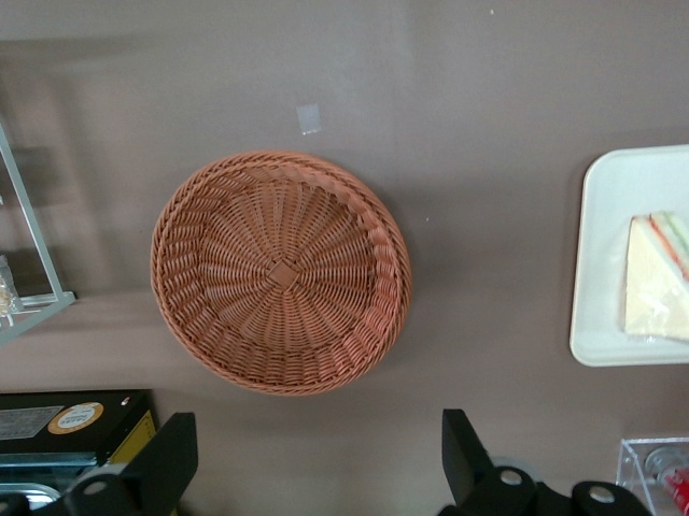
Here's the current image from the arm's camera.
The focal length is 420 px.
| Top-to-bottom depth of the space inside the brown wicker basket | 43mm |
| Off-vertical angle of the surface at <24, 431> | 1 degree |
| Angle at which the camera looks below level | 72 degrees |
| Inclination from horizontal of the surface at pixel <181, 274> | 60 degrees |
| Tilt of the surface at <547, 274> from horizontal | 0 degrees |
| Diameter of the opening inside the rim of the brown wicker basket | 274mm |
